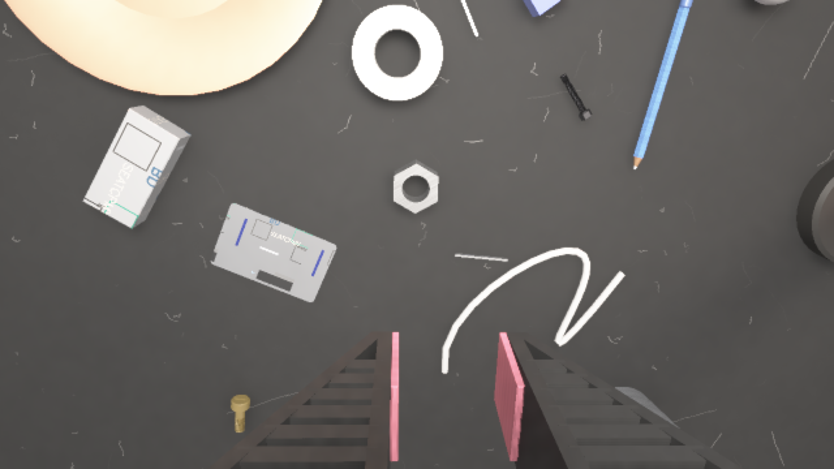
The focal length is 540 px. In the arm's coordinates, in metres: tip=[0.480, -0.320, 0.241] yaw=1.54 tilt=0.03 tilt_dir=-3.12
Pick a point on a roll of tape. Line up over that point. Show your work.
Roll of tape: at (369, 44)
Going straight down, the gripper lands at: (414, 140)
Gap right in the image ≈ -0.031 m
Gap up in the image ≈ 0.065 m
Image right, in the arm's axes = (cos(yaw), sin(yaw)) = (cos(1.54), sin(1.54)) = (0.031, 1.000)
Image up, in the arm's axes = (-sin(yaw), cos(yaw)) = (-1.000, 0.031)
Move = gap right × image right + gap up × image up = -0.031 × (0.031, 1.000) + 0.065 × (-1.000, 0.031) = (-0.066, -0.029) m
New position = tip + move = (0.480, -0.320) + (-0.066, -0.029) = (0.414, -0.349) m
Distance to move = √((-0.066)² + (-0.029)²) = 0.072 m
Lined up to begin with (within 0.02 m)? 0.072 ≥ 0.02, so no
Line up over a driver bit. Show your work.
Driver bit: at (481, 257)
Going straight down, the gripper lands at: (414, 140)
Gap right in the image ≈ 0.054 m
Gap up in the image ≈ -0.090 m
Image right, in the arm's axes = (cos(yaw), sin(yaw)) = (cos(1.54), sin(1.54)) = (0.031, 1.000)
Image up, in the arm's axes = (-sin(yaw), cos(yaw)) = (-1.000, 0.031)
Move = gap right × image right + gap up × image up = 0.054 × (0.031, 1.000) + (-0.090) × (-1.000, 0.031) = (0.092, 0.051) m
New position = tip + move = (0.480, -0.320) + (0.092, 0.051) = (0.572, -0.269) m
Distance to move = √(0.092² + 0.051²) = 0.105 m
Lined up to begin with (within 0.02 m)? 0.105 ≥ 0.02, so no
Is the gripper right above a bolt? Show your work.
Bolt: at (576, 98)
Going straight down, the gripper lands at: (414, 140)
Gap right in the image ≈ 0.115 m
Gap up in the image ≈ 0.033 m
Image right, in the arm's axes = (cos(yaw), sin(yaw)) = (cos(1.54), sin(1.54)) = (0.031, 1.000)
Image up, in the arm's axes = (-sin(yaw), cos(yaw)) = (-1.000, 0.031)
Move = gap right × image right + gap up × image up = 0.115 × (0.031, 1.000) + 0.033 × (-1.000, 0.031) = (-0.029, 0.116) m
New position = tip + move = (0.480, -0.320) + (-0.029, 0.116) = (0.451, -0.204) m
Distance to move = √((-0.029)² + 0.116²) = 0.120 m
Lined up (within 0.02 m)? 0.120 ≥ 0.02, so no
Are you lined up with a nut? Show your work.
Nut: at (409, 199)
Going straight down, the gripper lands at: (414, 140)
Gap right in the image ≈ -0.003 m
Gap up in the image ≈ -0.042 m
Image right, in the arm's axes = (cos(yaw), sin(yaw)) = (cos(1.54), sin(1.54)) = (0.031, 1.000)
Image up, in the arm's axes = (-sin(yaw), cos(yaw)) = (-1.000, 0.031)
Move = gap right × image right + gap up × image up = -0.003 × (0.031, 1.000) + (-0.042) × (-1.000, 0.031) = (0.042, -0.004) m
New position = tip + move = (0.480, -0.320) + (0.042, -0.004) = (0.522, -0.324) m
Distance to move = √(0.042² + (-0.004)²) = 0.042 m
Lined up (within 0.02 m)? 0.042 ≥ 0.02, so no
